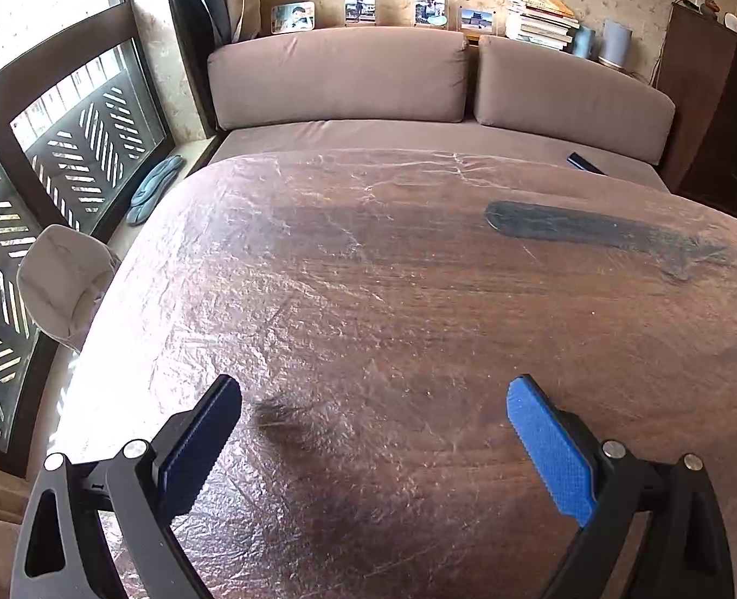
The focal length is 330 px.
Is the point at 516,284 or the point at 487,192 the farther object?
the point at 487,192

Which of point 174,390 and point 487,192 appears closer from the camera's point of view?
point 174,390

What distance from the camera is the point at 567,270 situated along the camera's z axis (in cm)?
15.1

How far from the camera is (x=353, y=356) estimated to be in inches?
5.14

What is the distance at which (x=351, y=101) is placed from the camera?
1029mm

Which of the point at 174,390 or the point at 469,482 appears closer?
the point at 469,482

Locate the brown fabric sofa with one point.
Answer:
(338,78)

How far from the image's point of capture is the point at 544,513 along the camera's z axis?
0.297 ft

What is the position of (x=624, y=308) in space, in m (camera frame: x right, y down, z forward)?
(0.133, 0.006, 0.136)

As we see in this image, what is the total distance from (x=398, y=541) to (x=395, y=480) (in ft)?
0.075

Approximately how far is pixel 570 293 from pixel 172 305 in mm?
198

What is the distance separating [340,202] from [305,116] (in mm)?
1117

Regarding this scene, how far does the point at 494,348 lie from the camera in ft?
0.426

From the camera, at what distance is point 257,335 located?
0.449 feet

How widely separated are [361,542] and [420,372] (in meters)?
0.068

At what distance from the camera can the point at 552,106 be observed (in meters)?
0.939

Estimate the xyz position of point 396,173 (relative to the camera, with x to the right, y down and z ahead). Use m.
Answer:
(0.017, -0.078, 0.197)

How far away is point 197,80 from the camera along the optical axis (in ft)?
3.074
